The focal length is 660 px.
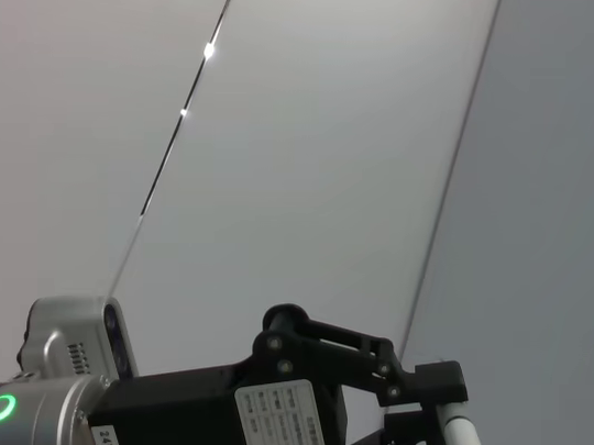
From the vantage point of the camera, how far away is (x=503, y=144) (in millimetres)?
832

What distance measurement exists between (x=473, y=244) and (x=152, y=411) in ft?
2.070

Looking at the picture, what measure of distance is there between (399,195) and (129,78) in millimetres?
360

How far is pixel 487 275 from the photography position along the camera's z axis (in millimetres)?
756

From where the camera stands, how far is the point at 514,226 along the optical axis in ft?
2.466

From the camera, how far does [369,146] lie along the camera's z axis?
0.857 meters

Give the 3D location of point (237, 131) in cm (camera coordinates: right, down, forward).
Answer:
(-7.1, -10.8, 79.3)

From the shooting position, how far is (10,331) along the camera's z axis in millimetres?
674

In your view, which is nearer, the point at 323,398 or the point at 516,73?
the point at 323,398

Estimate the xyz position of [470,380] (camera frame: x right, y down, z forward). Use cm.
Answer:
(18.7, 17.1, 71.3)

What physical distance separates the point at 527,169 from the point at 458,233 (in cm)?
11.7

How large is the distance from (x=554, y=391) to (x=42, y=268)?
516 millimetres

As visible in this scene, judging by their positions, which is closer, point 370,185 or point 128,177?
point 128,177

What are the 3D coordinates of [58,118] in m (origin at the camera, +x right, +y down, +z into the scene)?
(-0.248, -0.109, 0.714)

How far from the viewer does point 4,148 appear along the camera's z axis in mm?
690

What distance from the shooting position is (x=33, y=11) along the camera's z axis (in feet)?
2.354

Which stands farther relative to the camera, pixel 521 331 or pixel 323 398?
pixel 521 331

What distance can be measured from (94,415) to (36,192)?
1.688 feet

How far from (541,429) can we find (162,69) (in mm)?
547

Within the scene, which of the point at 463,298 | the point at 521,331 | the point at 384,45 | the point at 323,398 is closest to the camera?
the point at 323,398

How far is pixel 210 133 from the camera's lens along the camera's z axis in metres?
0.781

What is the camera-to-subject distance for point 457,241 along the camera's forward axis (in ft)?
2.720

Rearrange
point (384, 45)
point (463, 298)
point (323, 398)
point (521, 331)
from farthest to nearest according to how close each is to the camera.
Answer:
point (384, 45) > point (463, 298) > point (521, 331) > point (323, 398)
